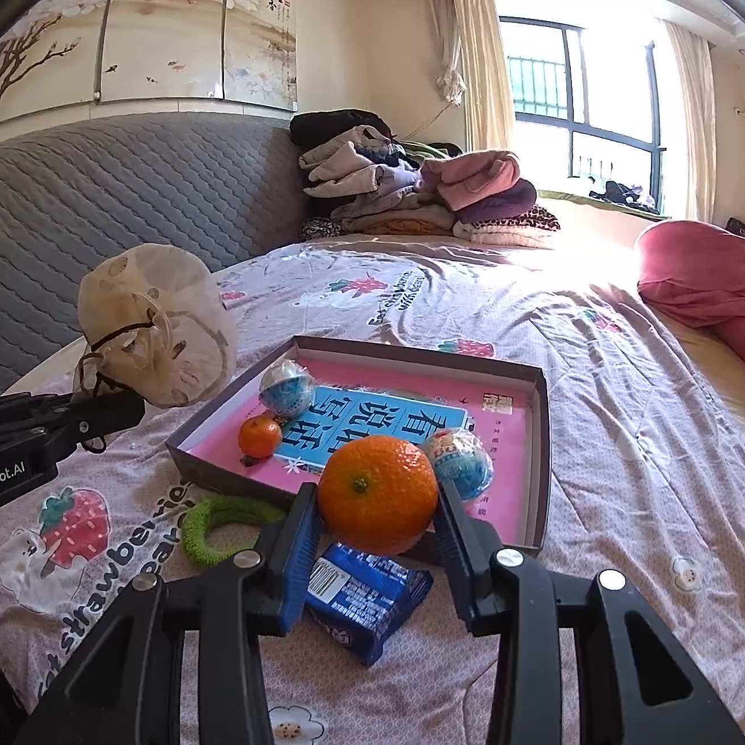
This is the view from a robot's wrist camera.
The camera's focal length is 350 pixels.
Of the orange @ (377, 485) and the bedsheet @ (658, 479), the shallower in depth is the orange.
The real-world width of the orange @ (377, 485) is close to 4 cm.
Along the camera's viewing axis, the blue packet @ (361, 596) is 16 cm out.
